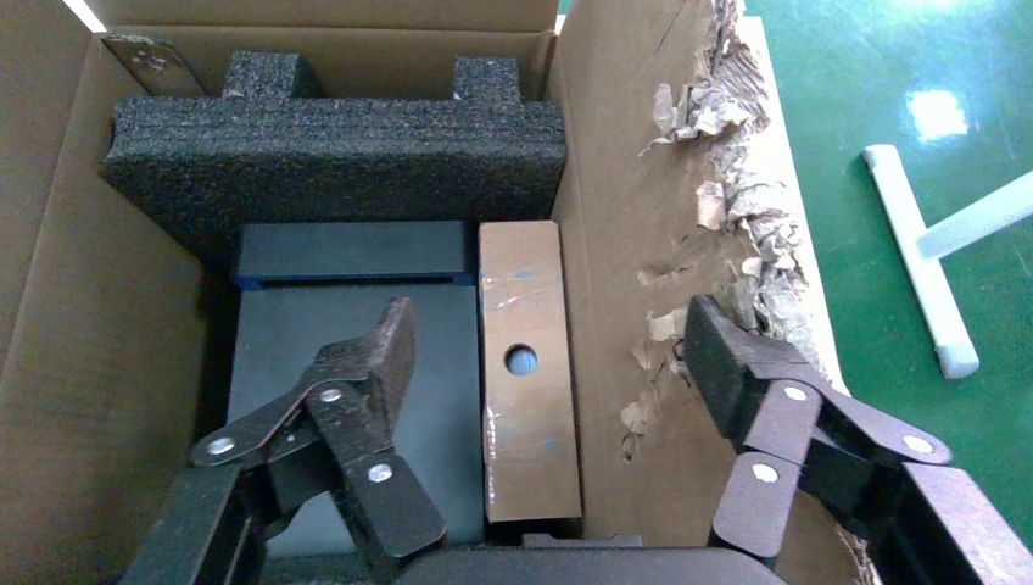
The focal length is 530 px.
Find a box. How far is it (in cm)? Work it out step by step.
Position in the image: (531, 427)
Endpoints: (520, 222), (534, 519)
Size in pixels = sqrt((534 - 520)^2 + (519 - 222)^2) = 297 px
Real size: about 18.0 cm
Depth = focal length * real size / size in pixels = 530 * 18.0 / 297 = 32.1 cm
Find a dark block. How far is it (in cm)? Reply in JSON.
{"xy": [341, 159], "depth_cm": 31.5}
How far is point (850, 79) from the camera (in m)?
1.273
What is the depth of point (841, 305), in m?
1.098
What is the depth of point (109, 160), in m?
0.304
